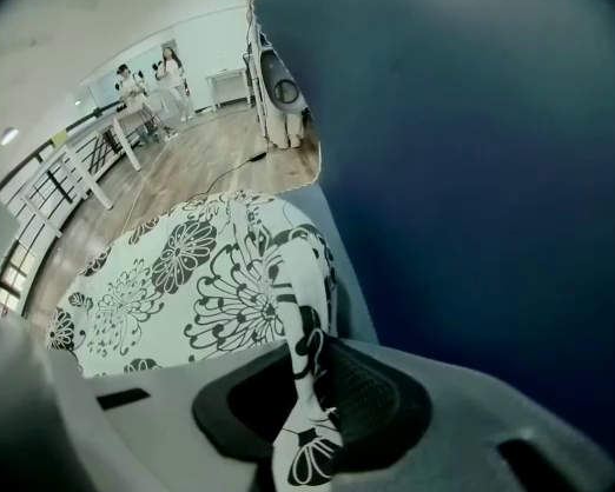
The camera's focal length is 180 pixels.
(1) Please tell me the depth of the spot at pixel (174,131) as seen from the camera. Round it. Don't use digits.
Solution: two hundred thirty-five centimetres
(2) Using depth, how far is the spot at pixel (227,187) from the spot at pixel (174,131)? Round it. Don't use digits.
Solution: two hundred seventy-one centimetres
(3) From the camera's point of view, is the spot at pixel (252,137) or the spot at pixel (227,187) farther away?
Solution: the spot at pixel (252,137)
(4) From the camera, how far is the spot at pixel (342,207)? Round it. Don't use digits.
Solution: seventeen centimetres
(5) Give me the range from the camera to the spot at pixel (286,152). Round it. Don't use digits.
Solution: one hundred thirty-two centimetres
(6) With the spot at pixel (292,338) as zero, what's the depth of the spot at pixel (211,184)? Round it. Don't use digits.
Solution: one hundred four centimetres
(7) Kindly provide the distance between the spot at pixel (342,207) and the spot at pixel (286,152). Round it. Don't use digits.
Solution: one hundred thirty-seven centimetres
